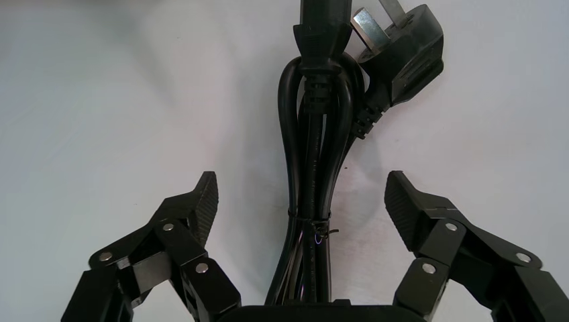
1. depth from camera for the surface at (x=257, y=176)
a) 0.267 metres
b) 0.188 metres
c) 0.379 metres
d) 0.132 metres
b
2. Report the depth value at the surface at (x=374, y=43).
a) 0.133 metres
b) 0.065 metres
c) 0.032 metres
a
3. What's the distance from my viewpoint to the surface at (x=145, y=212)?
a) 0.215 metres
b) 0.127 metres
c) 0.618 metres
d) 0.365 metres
a
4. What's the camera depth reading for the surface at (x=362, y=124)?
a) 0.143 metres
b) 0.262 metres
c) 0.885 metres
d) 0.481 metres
a
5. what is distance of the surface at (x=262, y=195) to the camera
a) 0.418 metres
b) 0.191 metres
b
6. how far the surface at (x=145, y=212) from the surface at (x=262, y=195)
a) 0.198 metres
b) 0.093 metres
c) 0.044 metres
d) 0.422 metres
b
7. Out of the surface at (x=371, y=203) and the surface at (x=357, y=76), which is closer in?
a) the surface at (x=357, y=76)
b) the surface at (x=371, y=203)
a
